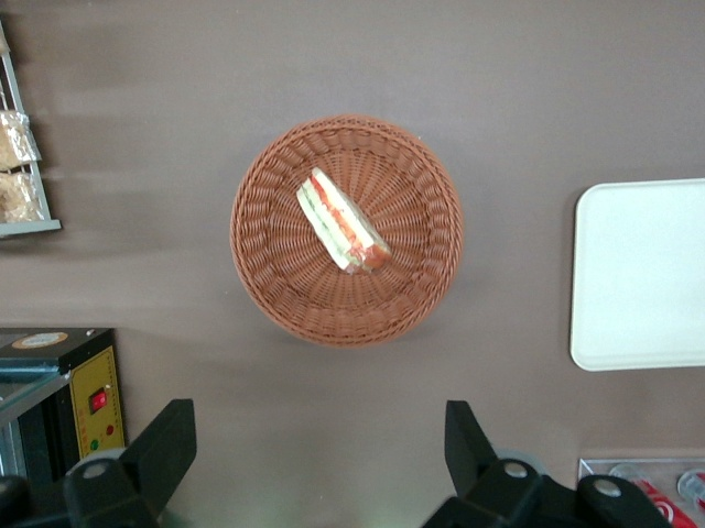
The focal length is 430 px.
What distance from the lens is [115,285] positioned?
0.61 meters

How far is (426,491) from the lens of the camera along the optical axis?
2.188 ft

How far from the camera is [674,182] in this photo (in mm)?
571

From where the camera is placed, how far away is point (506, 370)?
24.74 inches

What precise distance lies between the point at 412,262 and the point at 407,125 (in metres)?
0.18

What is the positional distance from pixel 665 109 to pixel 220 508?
86.9cm

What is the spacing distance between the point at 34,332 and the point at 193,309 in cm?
22.3

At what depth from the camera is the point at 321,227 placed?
1.647ft

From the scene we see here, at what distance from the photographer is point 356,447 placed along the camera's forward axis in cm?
65.5

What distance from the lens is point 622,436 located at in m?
0.64

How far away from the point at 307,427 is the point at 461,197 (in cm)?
40.9

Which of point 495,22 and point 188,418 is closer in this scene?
point 188,418

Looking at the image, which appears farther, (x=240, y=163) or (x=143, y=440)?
(x=240, y=163)

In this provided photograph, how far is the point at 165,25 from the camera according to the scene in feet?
1.81

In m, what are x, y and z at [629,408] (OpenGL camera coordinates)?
(0.410, -0.208, -0.635)

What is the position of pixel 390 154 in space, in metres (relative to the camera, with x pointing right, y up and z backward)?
(0.045, 0.148, -0.547)

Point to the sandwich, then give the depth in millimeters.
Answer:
(343, 220), 486 millimeters

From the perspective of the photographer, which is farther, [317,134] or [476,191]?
[476,191]
